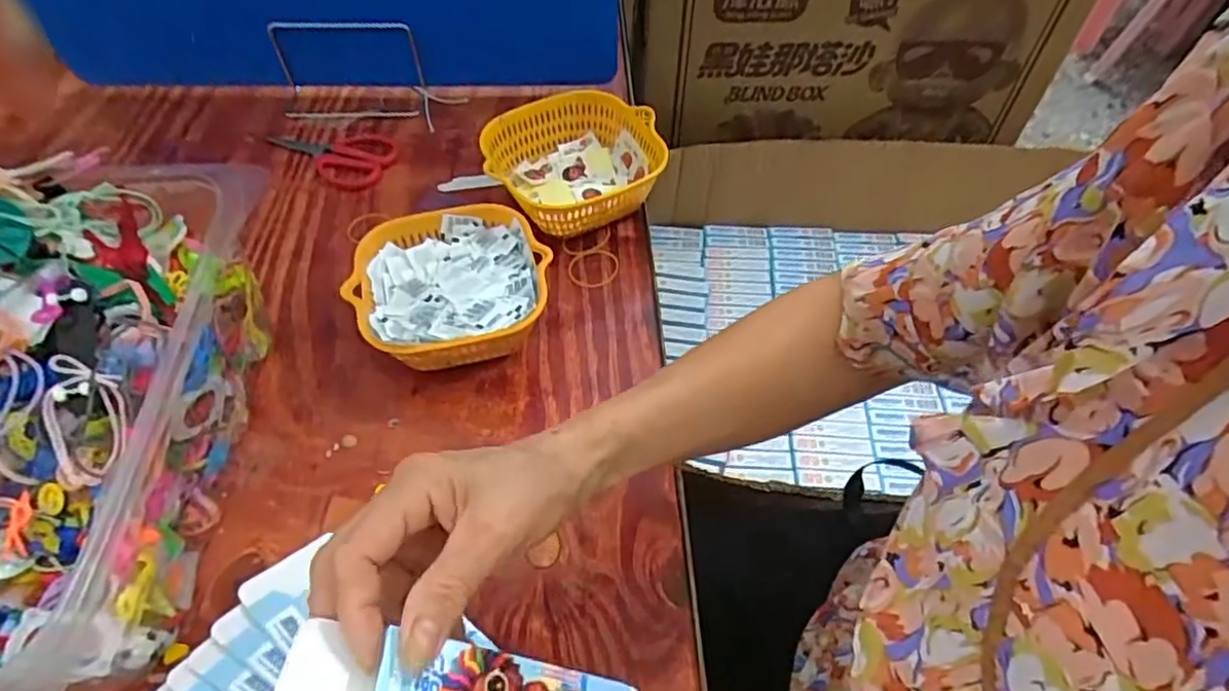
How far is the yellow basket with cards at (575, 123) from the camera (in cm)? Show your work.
Opposite edges: (480, 151), (669, 151)
Physical size ≈ 17.6 cm
Size in the image = 669 - 480 = 189 px
Focal length ≈ 630 px
Distance from the camera = focal length * physical size / size in the image = 630 * 17.6 / 189 = 58.7 cm
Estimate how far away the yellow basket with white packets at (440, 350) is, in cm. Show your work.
Opposite edges: (339, 288), (548, 288)
Physical size ≈ 16.5 cm
Size in the image = 548 - 339 = 209 px
Distance from the camera = focal length * physical size / size in the image = 630 * 16.5 / 209 = 49.7 cm
